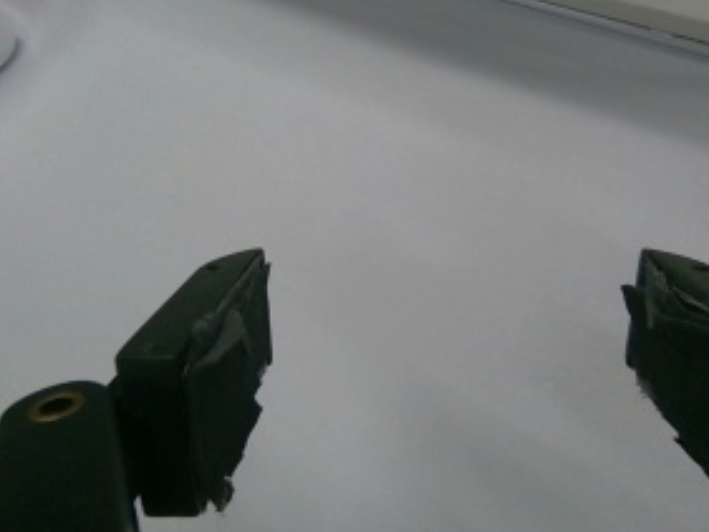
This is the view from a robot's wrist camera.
Input: At what distance from the camera does pixel (417, 218) appear, in millimeters? Roughly is fine.
Output: 212
Input: Which would the camera see as farther away: pixel (647, 447) or pixel (122, 281)?
Output: pixel (122, 281)
Input: In this picture, how far from the camera is pixel (495, 139), in millimeters? Roughly is fine.
Output: 219
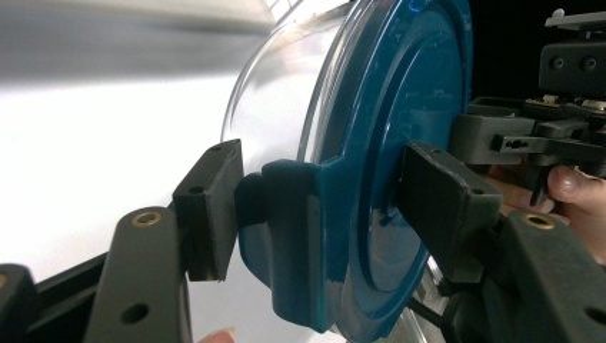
Input: At what distance from the camera does pixel (462, 227) appear, in millimeters? Roughly is fine.
Output: 79
Input: Which would the camera see as farther away: pixel (195, 157) or pixel (436, 15)?
Output: pixel (195, 157)
Input: In this picture, how far from the camera is pixel (365, 139), in millimeters? Roughly is fine.
Output: 92
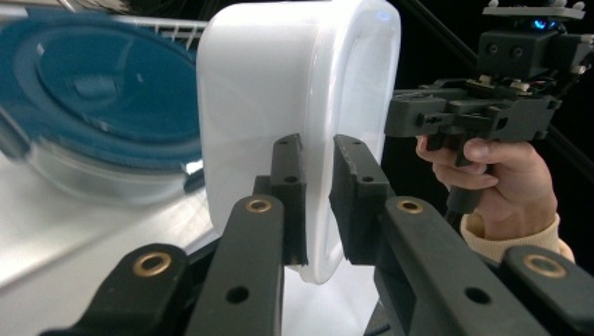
Input: At what distance from the camera does pixel (352, 170) appear, in millimeters? Roughly is fine.
Output: 87
Input: Which would the camera see as farther away: pixel (380, 270) or pixel (152, 74)?
Output: pixel (152, 74)
Input: In this picture, how far from the camera is pixel (471, 172), in millimeters? Roughly is fine.
Output: 253
